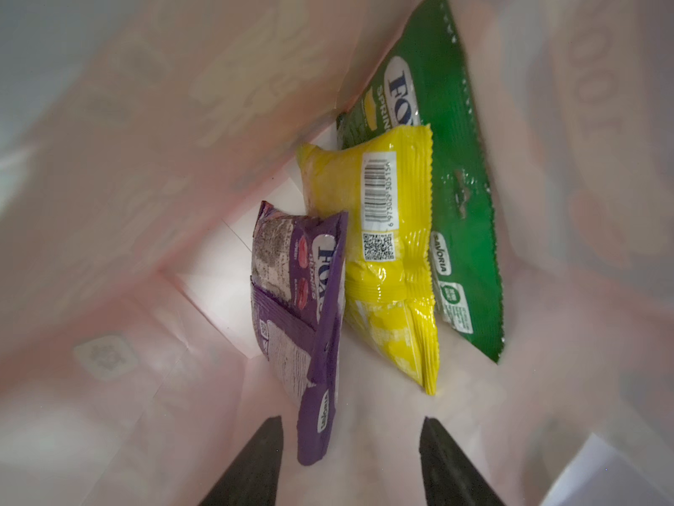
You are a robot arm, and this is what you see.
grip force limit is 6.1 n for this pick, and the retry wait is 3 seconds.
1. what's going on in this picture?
a gripper is reaching into a pale pinkish bag that holds a few shiny wrapped packets in different colours.
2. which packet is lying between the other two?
the yellow packet is between the purple one and the green one.
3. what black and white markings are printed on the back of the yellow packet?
a barcode and a square code
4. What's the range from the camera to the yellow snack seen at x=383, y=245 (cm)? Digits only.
15.4
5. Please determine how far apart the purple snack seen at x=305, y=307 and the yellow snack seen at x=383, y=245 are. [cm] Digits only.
6.0
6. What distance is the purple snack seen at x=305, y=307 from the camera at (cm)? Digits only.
17.3
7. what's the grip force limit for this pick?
6.1 n
